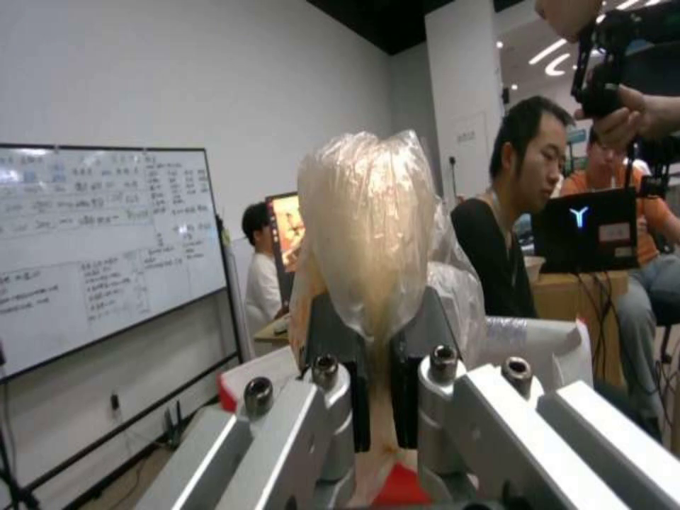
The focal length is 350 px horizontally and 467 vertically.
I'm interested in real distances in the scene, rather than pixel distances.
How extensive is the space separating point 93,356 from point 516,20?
6.087 metres

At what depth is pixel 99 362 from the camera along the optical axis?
221.6cm

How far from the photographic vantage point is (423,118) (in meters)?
5.773

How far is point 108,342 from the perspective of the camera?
7.420ft

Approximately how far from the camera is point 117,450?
228.4 cm

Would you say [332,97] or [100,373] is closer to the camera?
[100,373]

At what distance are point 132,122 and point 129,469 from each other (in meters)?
1.800

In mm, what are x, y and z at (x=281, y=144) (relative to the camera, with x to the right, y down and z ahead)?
(-610, -915, 3730)

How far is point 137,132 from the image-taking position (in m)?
2.415

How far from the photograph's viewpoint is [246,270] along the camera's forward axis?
9.872 feet

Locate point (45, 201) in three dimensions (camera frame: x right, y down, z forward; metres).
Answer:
(-1.586, -0.228, 1.853)

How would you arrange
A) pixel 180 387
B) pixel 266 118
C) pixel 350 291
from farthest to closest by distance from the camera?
pixel 266 118, pixel 180 387, pixel 350 291

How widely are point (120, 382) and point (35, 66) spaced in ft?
4.998

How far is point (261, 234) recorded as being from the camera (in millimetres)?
2195

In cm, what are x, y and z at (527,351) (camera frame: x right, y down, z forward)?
(18.1, 6.8, 32.7)

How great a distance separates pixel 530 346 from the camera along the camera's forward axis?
1.065 feet

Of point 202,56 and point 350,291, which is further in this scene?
point 202,56

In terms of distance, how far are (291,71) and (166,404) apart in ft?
9.530

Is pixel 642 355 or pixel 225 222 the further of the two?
pixel 225 222

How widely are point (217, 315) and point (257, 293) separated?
115.3 centimetres

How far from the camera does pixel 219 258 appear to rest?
287.6 cm

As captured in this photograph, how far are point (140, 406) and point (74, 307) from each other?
786 mm

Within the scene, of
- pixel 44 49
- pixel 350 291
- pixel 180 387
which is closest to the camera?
pixel 350 291
